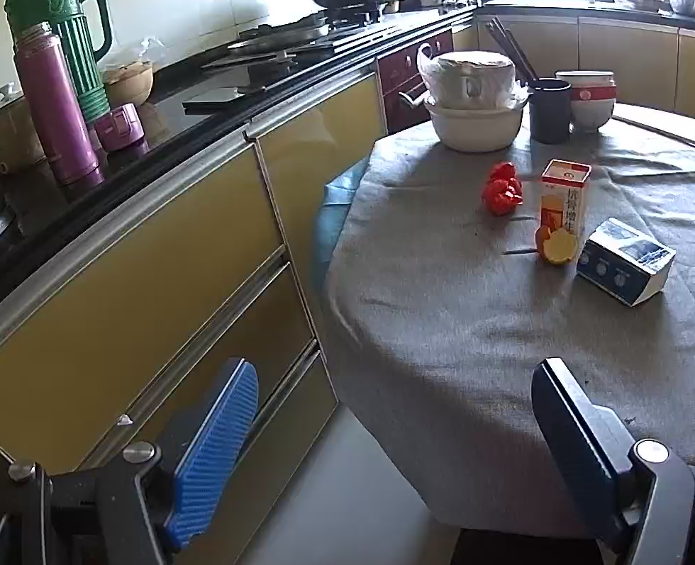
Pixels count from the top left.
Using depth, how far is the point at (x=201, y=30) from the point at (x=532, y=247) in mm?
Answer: 1141
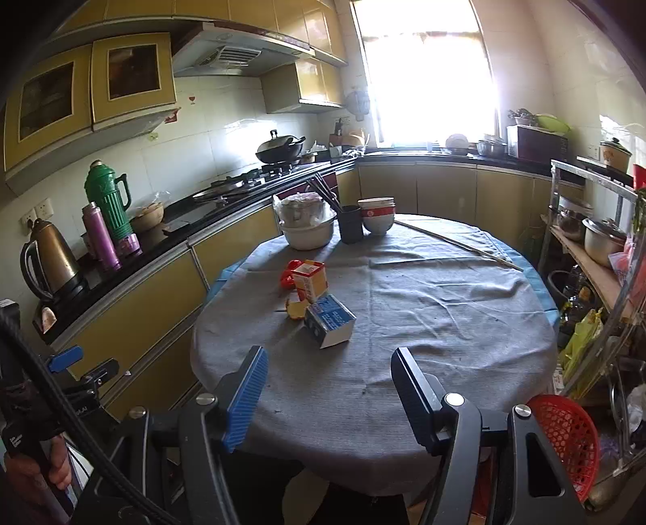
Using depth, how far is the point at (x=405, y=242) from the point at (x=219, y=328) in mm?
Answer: 554
